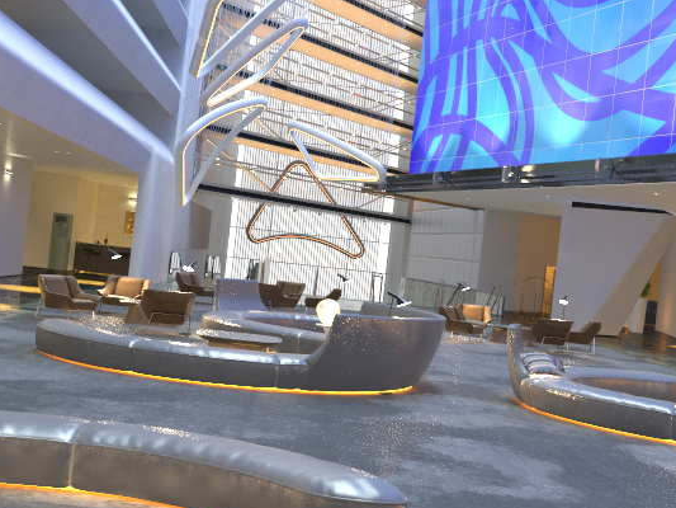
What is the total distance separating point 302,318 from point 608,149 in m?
12.9

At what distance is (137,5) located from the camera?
3732 centimetres

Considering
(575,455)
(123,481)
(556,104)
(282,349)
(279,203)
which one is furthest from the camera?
(279,203)

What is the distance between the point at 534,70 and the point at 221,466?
3012 centimetres

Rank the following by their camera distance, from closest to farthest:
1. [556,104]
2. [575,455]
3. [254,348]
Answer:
1. [575,455]
2. [254,348]
3. [556,104]

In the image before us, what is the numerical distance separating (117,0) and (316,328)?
1005 cm

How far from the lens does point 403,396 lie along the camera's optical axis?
14.1 m

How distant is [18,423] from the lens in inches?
279

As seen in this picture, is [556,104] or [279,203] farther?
[279,203]

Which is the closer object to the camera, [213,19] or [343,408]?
[343,408]

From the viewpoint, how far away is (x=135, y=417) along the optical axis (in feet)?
33.7

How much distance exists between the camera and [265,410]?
11583 mm

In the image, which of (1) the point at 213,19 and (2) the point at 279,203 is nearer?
(1) the point at 213,19

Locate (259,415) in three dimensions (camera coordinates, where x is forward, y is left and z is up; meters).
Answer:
(11.19, 0.78, -1.61)

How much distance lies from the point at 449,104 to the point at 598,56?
384 inches

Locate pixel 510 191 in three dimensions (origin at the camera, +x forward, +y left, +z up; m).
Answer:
(35.97, -5.48, 2.00)

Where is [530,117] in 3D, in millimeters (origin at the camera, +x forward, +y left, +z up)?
(35209, -6002, 4253)

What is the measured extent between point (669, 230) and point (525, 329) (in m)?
12.2

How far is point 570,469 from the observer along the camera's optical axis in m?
10.1

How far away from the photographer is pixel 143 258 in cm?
3448

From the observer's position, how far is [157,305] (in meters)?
18.7

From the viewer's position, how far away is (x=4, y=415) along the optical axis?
283 inches

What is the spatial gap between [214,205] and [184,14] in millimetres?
23180
